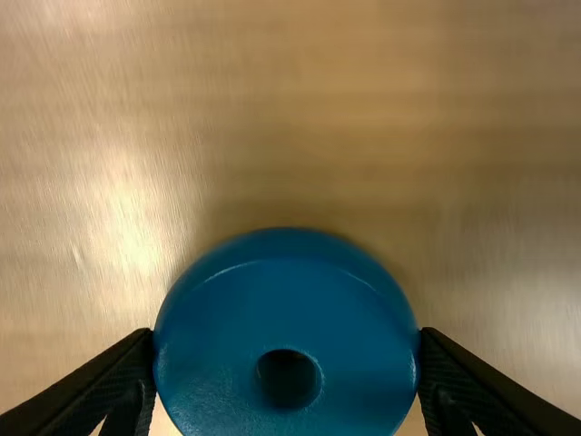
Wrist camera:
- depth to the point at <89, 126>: 8.8cm
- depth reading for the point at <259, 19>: 8.0cm
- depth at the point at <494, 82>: 8.3cm
